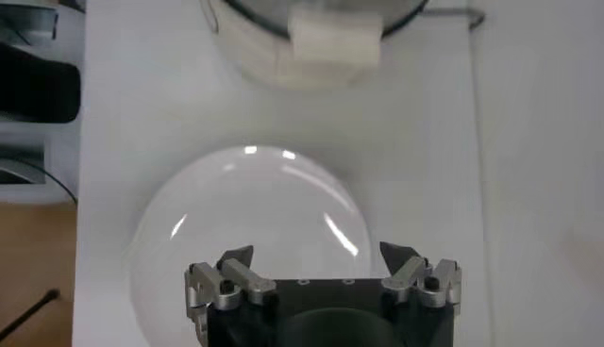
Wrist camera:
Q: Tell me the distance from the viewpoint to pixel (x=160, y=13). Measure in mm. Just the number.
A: 437
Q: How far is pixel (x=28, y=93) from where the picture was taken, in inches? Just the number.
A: 30.4
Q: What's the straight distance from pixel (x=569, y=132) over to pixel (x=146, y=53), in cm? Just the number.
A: 70.7
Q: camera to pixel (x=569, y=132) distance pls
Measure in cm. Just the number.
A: 54.7
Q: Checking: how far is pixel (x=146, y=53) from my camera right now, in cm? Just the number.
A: 42.8
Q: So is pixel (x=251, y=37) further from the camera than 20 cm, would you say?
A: Yes.
